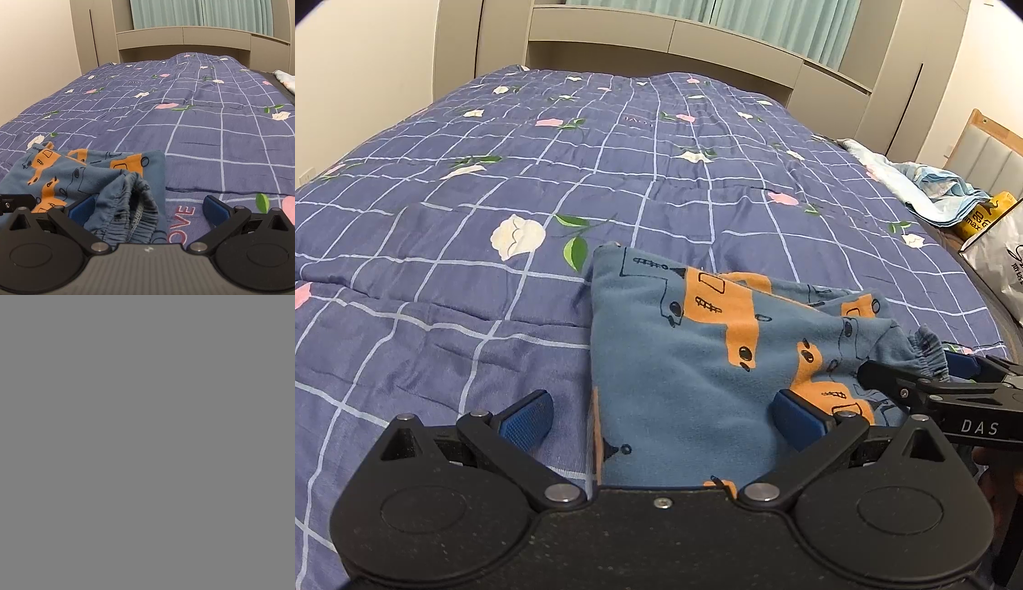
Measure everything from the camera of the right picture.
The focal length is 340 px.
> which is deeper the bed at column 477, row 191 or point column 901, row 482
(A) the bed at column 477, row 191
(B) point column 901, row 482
A
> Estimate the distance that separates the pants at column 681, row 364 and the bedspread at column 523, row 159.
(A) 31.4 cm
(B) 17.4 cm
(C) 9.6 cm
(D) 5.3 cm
A
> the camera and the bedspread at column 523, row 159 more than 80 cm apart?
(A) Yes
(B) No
B
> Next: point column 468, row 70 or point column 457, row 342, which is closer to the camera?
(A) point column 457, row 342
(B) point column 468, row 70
A
